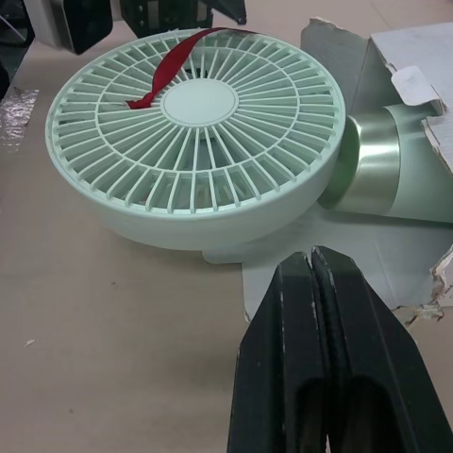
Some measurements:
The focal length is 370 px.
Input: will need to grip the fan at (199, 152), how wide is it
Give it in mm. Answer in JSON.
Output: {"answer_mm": 132}
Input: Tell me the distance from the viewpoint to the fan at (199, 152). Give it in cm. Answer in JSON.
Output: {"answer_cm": 16.3}
